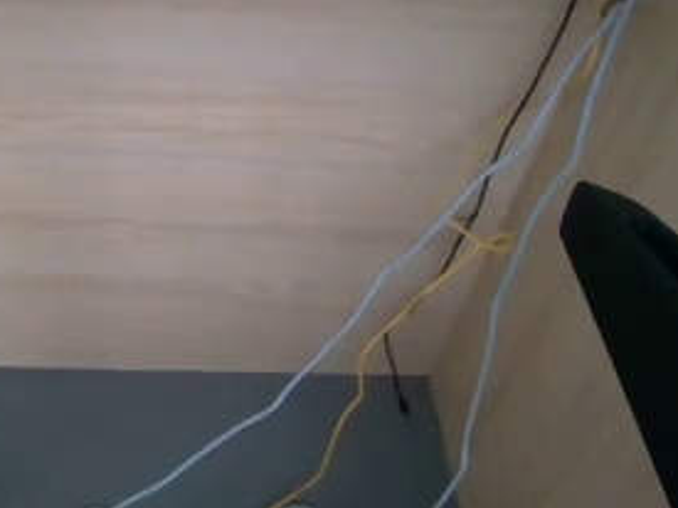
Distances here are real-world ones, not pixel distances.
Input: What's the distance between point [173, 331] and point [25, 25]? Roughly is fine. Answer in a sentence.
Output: It comes to 21 inches.
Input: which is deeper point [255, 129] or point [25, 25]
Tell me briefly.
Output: Farther: point [255, 129]
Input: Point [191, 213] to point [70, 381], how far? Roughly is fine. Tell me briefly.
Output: ~15 inches
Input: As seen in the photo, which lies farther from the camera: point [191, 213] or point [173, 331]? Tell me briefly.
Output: Point [173, 331].
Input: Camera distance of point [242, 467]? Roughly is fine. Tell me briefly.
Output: About 46 inches.
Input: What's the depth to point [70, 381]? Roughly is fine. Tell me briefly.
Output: 47 inches or so.
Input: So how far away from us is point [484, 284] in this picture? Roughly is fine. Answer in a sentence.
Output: I'd estimate 45 inches.
